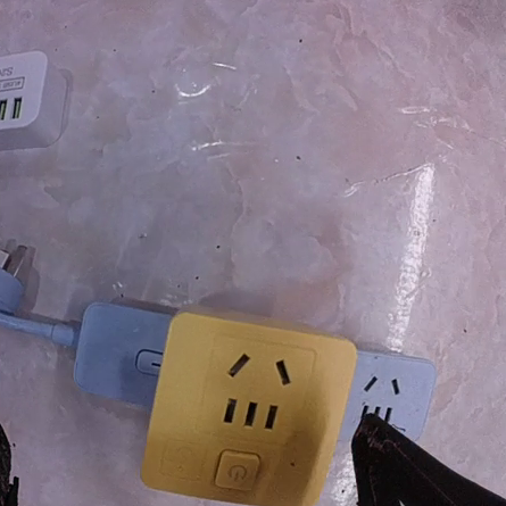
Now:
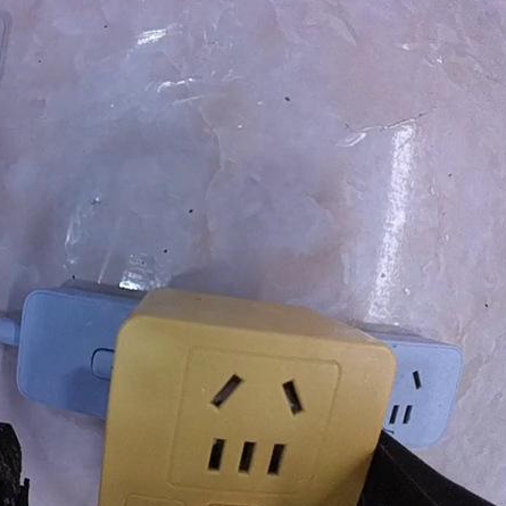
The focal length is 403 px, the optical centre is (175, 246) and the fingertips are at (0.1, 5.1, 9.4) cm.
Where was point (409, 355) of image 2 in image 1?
[389, 365]
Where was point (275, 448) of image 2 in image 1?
[271, 408]
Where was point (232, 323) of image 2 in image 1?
[244, 322]
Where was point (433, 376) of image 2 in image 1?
[410, 385]
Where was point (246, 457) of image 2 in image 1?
[250, 414]
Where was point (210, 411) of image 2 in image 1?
[227, 379]
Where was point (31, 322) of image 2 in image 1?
[89, 327]
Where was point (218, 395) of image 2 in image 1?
[233, 368]
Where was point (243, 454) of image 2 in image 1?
[248, 411]
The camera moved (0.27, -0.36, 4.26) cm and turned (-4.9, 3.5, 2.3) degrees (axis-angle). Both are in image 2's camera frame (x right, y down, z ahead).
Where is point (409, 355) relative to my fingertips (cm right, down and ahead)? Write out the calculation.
Same point in image 1: (389, 365)
Lens distortion: large, but it has little effect on this depth
Without the rotation = (389, 365) rotated by (4.9, -3.5, -2.3) degrees = (358, 318)
Parallax in x = 358 - 409 = -51 px
Pixels from centre = 358 - 175 = 183 px
Depth = (focal length * move right - pixels from centre * move ahead) / parallax = (403 * 0.27 - 183 * 4.26) / (-51) = (108.81 - 779.58) / (-51) = -670.77 / (-51) = 13.2 cm
Right of the camera ~ 9.0 cm
Down from the camera ~ 4.2 cm
From the fingertips = (right, down, depth) - fingertips = (9.0, 4.2, 13.2) - (0.1, 5.1, 9.4) = (8.9, -0.9, 3.8) cm
Between the fingers? no
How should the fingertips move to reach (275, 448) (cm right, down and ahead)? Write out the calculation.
Same point in image 1: (271, 408)
Lens distortion: large, but it has little effect on this depth
Without the rotation = (271, 408) rotated by (4.9, -3.5, -2.3) degrees = (248, 364)
Parallax in y = 364 - 448 = -84 px
Pixels from centre = 364 - 246 = 118 px
Depth = (focal length * move down - pixels from centre * move ahead) / parallax = (403 * (-0.36) - 118 * 4.26) / (-84) = (-145.08 - 502.68) / (-84) = -647.76 / (-84) = 7.7 cm
Right of the camera ~ 2.2 cm
Down from the camera ~ 4.3 cm
From the fingertips = (right, down, depth) - fingertips = (2.2, 4.3, 7.7) - (0.1, 5.1, 9.4) = (2.1, -0.8, -1.7) cm
Between the fingers? maybe
